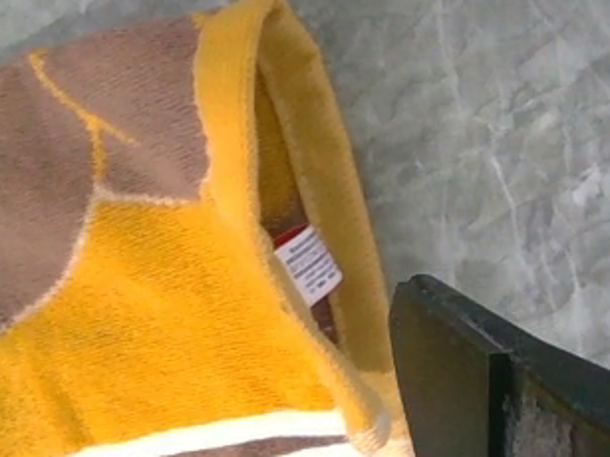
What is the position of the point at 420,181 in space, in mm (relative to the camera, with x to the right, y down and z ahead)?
(28, -12, 223)

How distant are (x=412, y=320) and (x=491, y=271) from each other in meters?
0.09

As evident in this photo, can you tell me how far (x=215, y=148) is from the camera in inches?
8.03

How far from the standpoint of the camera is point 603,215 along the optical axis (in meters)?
0.21

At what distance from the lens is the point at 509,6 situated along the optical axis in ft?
0.69

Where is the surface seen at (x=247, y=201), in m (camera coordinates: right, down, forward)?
(-0.014, -0.006, 0.200)

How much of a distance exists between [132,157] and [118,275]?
0.111 feet

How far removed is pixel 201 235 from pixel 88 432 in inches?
2.86

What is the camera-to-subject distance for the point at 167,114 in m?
0.21

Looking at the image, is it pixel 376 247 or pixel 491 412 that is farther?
pixel 376 247

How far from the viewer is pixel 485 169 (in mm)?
219

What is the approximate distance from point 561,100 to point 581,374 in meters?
0.12

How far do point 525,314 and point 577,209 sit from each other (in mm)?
29

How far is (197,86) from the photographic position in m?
0.20

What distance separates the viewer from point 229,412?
0.761 feet

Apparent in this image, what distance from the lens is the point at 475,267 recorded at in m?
0.22

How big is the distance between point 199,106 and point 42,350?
9.2cm

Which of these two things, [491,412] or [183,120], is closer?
[491,412]

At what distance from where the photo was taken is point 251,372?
227mm

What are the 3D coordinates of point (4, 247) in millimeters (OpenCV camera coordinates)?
(-87, 6, 241)

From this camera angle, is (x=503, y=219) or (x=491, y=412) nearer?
(x=491, y=412)
